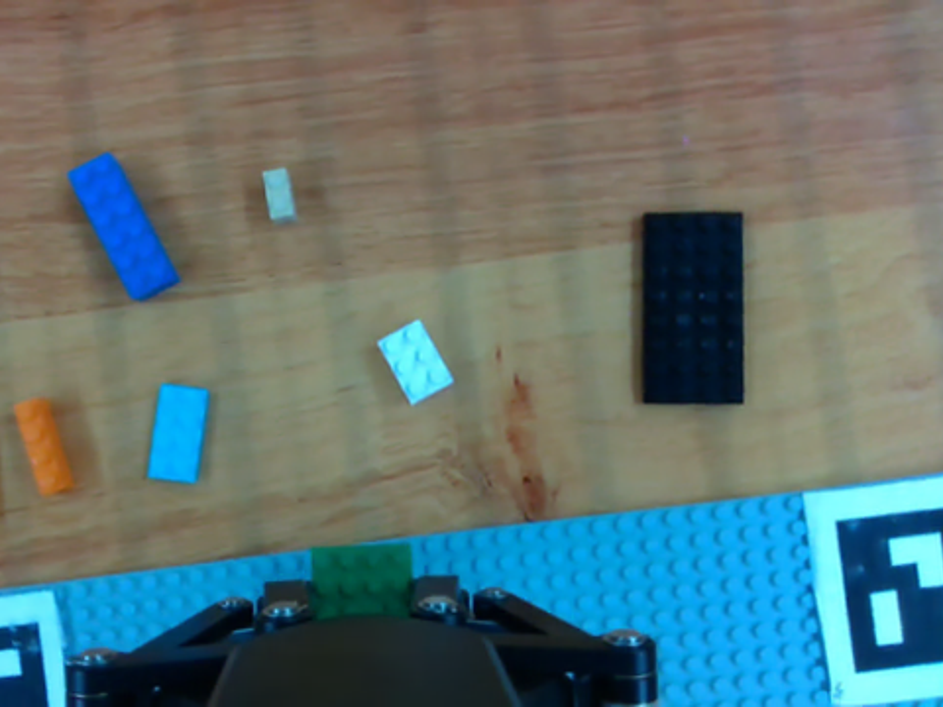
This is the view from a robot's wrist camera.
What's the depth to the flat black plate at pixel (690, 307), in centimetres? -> 28.6 centimetres
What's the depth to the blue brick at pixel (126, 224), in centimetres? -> 28.6 centimetres
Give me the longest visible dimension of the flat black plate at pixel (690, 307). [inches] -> 2.4 inches
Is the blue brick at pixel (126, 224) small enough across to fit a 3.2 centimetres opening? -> yes
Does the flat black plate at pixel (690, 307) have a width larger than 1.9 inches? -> no
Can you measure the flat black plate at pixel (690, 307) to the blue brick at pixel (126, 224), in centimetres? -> 18.3 centimetres
